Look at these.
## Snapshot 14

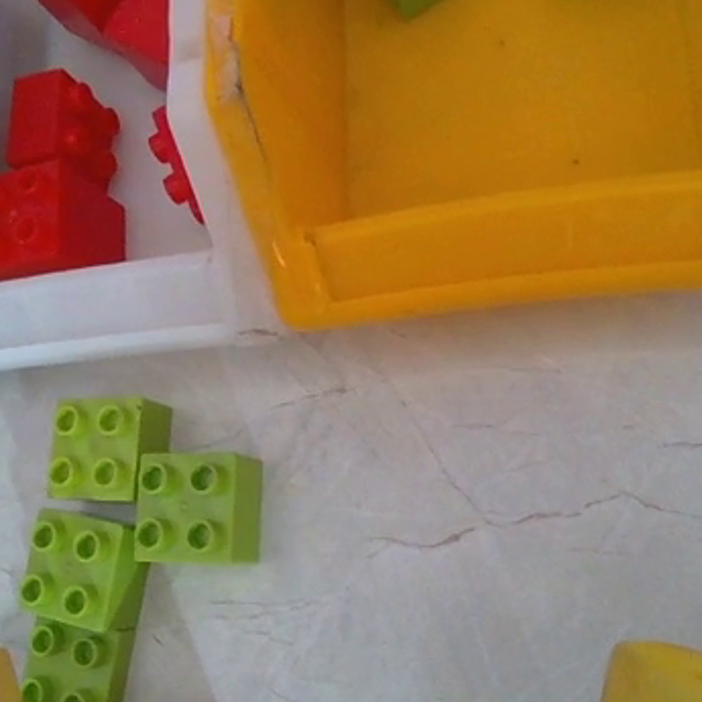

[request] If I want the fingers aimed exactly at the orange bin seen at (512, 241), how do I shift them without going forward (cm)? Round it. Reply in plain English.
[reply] For a straight-on approach to the orange bin seen at (512, 241), shift the end effector 5 cm to the right and 2 cm up.
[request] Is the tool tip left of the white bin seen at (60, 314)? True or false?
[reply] false
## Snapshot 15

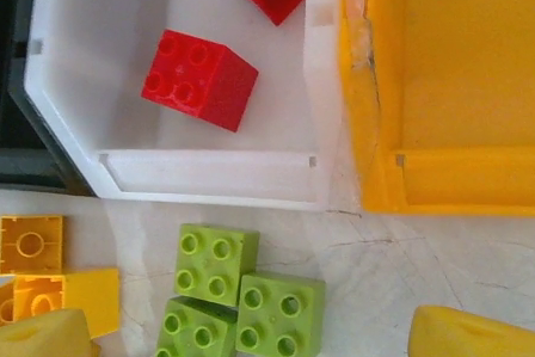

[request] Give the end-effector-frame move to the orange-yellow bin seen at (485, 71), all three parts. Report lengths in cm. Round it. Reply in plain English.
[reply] I can touch the orange-yellow bin seen at (485, 71) with my fingertips by moving 9 cm to the right, 2 cm up and 11 cm forward.
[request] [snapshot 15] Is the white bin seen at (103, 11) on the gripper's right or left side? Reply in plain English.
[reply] To reach the white bin seen at (103, 11), the hand has to go left.
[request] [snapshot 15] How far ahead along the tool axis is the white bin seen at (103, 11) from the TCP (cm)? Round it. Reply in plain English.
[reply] The approach-axis offset between the TCP and the white bin seen at (103, 11) is 14 cm.
